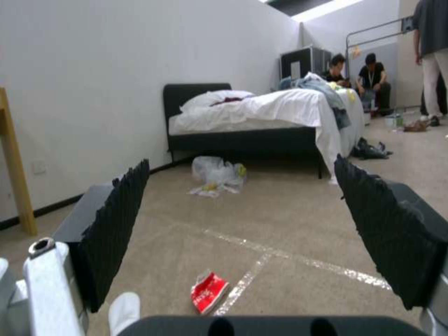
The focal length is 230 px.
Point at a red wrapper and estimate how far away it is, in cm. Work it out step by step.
Location: (209, 291)
Edges: (195, 308), (217, 275)
Size in the image = sqrt((217 - 195)**2 + (308 - 275)**2) = 40 px
Actual size ~ 14.7 cm
Depth = focal length * actual size / size in the image = 230 * 14.7 / 40 = 84.5 cm
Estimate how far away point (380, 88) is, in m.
4.782
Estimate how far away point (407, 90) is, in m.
4.658
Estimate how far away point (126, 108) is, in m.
2.614
